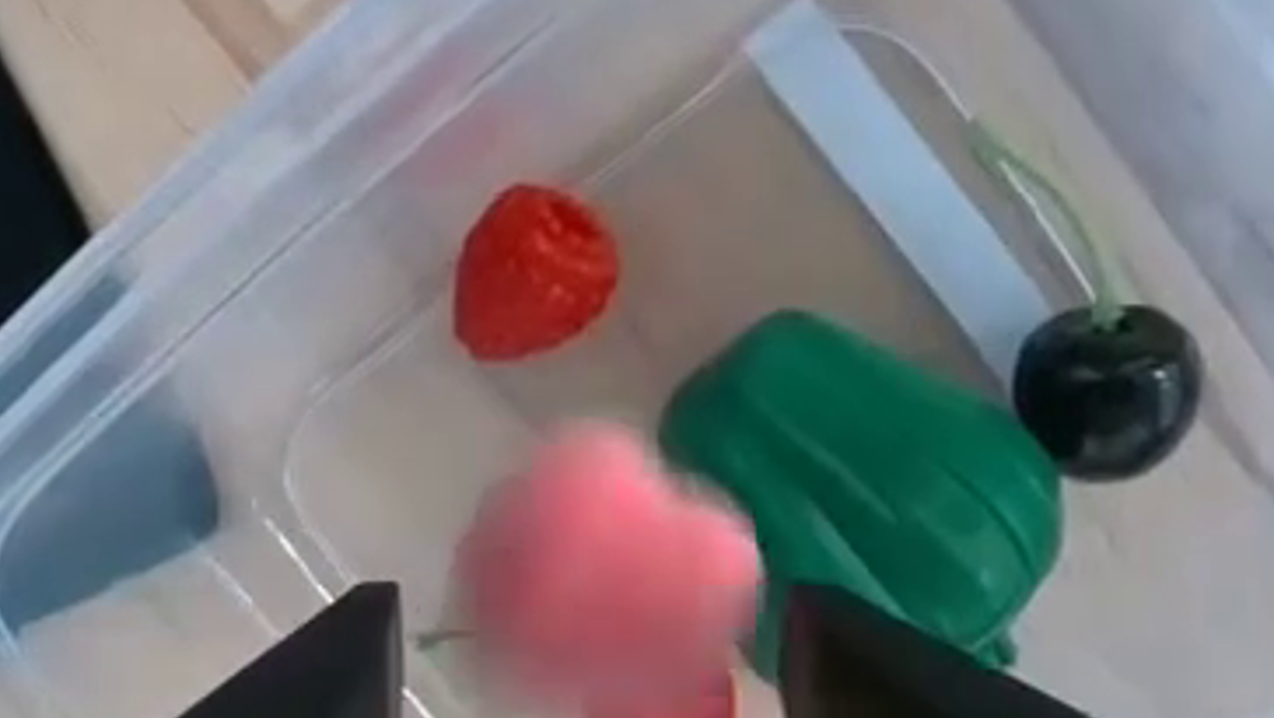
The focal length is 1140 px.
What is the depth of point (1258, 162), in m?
0.163
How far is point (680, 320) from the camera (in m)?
0.184
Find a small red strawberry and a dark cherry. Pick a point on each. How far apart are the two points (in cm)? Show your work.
Small red strawberry: pixel (533, 278), depth ≈ 16.4 cm
Dark cherry: pixel (1111, 380), depth ≈ 15.6 cm
Gap across the image ≈ 8.1 cm
Depth gap = 16.4 − 15.6 = 0.8 cm
Distance = √(gap across the image² + depth gap²) = √(8.1² + 0.8²) = 8.1 cm
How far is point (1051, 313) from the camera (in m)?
0.173
